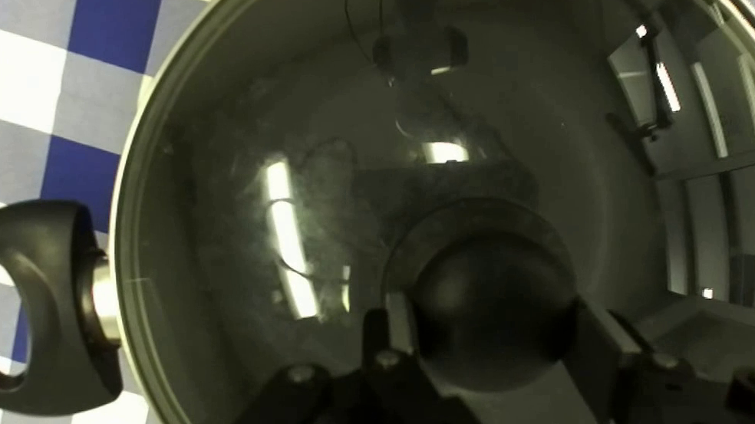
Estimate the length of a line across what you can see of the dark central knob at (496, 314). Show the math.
True size ~ 4.5 cm
Opposite edges: (484, 234), (509, 389)
Size in the image = sqrt((509 - 484)**2 + (389 - 234)**2) = 157 px
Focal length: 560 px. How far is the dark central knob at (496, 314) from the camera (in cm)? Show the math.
Distance = focal length * true size / size in the image = 560 * 4.5 / 157 = 16.1 cm
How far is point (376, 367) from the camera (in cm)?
12.3
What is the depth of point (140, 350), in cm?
20.4
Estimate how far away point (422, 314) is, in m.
0.159
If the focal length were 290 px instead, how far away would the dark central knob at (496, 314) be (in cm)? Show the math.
Distance = focal length * true size / size in the image = 290 * 4.5 / 157 = 8.3 cm
